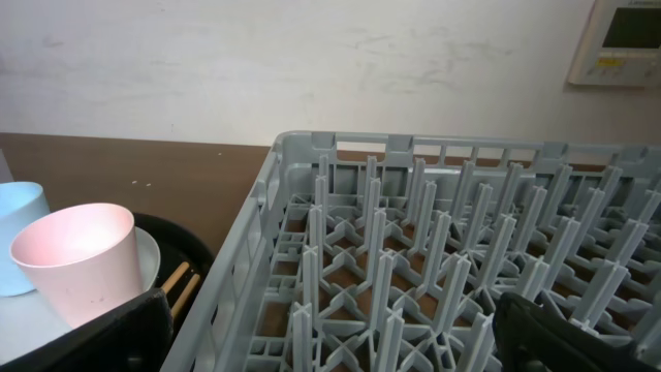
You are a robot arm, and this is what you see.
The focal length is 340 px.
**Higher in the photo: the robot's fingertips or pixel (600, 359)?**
the robot's fingertips

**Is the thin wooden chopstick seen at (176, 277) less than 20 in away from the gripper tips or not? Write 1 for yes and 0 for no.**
1

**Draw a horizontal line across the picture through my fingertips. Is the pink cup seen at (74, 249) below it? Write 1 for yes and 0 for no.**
0

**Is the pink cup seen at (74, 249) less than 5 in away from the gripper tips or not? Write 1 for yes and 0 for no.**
0

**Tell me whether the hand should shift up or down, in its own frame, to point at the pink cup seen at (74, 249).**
down

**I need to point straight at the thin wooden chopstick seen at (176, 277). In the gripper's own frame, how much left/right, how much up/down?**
left by 5.9 in, then down by 5.8 in

